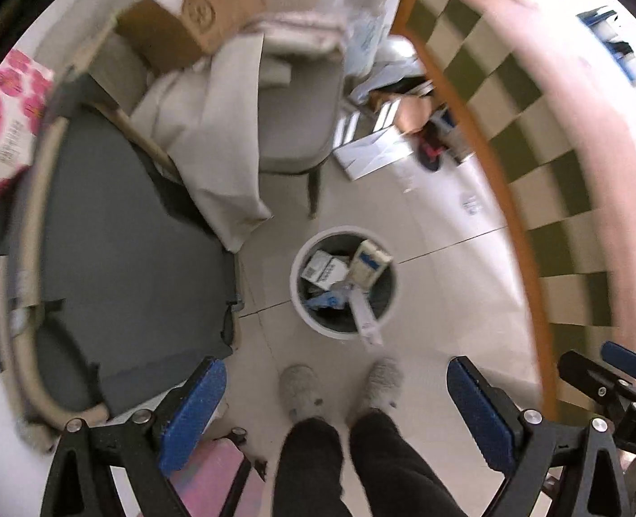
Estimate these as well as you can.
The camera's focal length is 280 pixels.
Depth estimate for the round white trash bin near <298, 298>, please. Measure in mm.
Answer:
588 mm
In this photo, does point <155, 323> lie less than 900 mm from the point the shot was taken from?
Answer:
yes
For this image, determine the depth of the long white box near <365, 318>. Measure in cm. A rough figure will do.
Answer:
55 cm
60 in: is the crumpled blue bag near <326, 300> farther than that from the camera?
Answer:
no
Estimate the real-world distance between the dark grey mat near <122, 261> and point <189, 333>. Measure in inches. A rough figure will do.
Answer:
10 in
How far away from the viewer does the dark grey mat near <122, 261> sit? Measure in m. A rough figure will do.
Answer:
0.31 m
